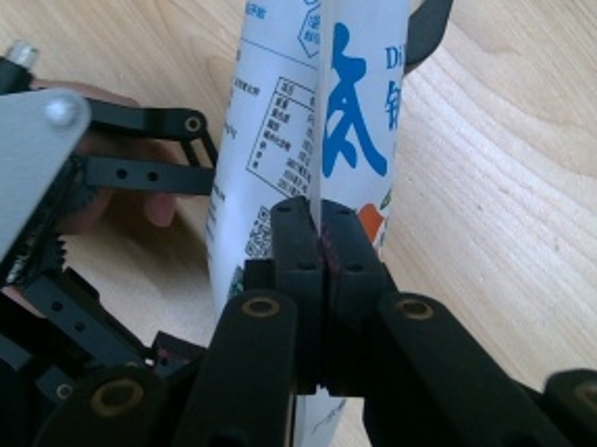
Taking depth into account, what's the distance between the pouch at <352, 104> and point <539, 331>, in centimetres? Round it. Number only.
21
Along the viewing direction, how far away is the pouch at <352, 104>, in centimetres? Round it. Number only.
11
Nearer to camera: point <46, 381>, or point <595, 319>?
point <46, 381>
Camera distance of point <194, 265>, in centimetres? Round it. Number only.
24
Where along the depth axis is point <417, 113>, counting from the camera, in centimetres? Round it. Number only.
25
I'd like the distance from the camera to point <148, 323>. Answer in centimetres. Round it. Number only.
24
What's the camera's distance to point <539, 331>, in centimetres? Round it. Number only.
25
Find the real distance, not the image one, between point <194, 265> and point <148, 323>. Answer in centimetres. Round it. Number only.
4
